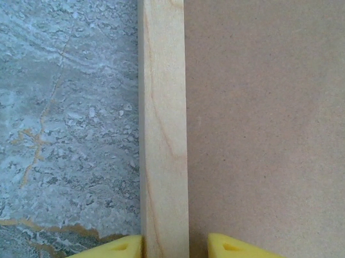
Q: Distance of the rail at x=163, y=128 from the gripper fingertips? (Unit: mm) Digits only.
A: 45
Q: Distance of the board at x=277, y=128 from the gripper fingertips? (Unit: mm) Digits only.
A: 68
